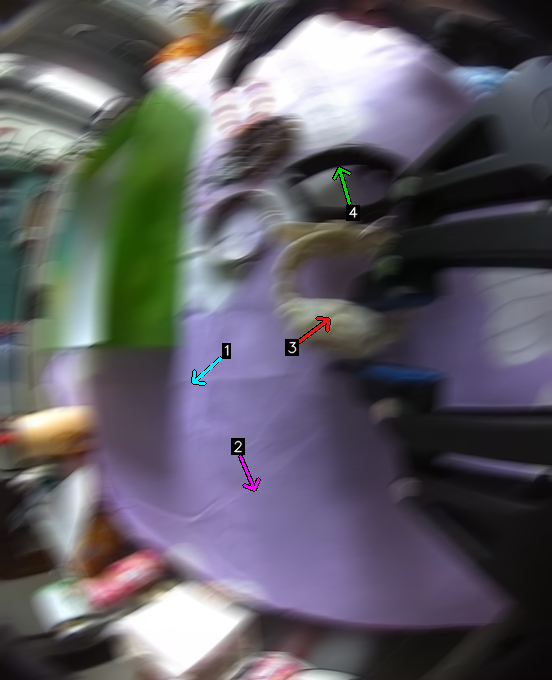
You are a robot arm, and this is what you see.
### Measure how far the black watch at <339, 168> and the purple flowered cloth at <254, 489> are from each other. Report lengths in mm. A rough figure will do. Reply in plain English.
It comes to 229 millimeters.

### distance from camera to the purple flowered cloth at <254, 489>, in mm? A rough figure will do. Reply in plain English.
163 millimeters from the camera.

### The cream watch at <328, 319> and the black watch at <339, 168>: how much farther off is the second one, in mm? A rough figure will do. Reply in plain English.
By about 51 millimeters.

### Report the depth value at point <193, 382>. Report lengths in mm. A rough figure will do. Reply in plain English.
The depth is 193 millimeters.

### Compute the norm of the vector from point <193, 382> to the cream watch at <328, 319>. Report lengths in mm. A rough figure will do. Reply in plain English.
Roughly 133 millimeters in a straight line.

